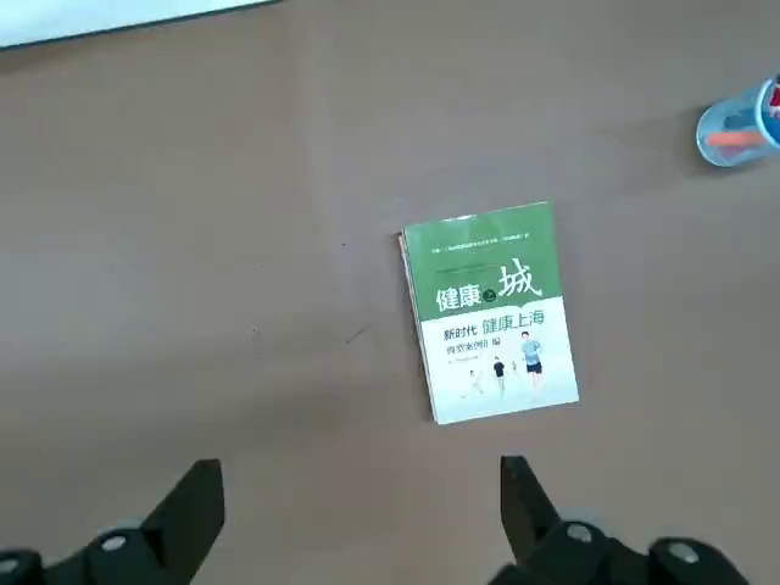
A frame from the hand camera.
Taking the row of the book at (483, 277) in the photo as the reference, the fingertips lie below it.
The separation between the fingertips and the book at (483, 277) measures 42 cm.
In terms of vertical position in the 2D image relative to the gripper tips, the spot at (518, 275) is further up.
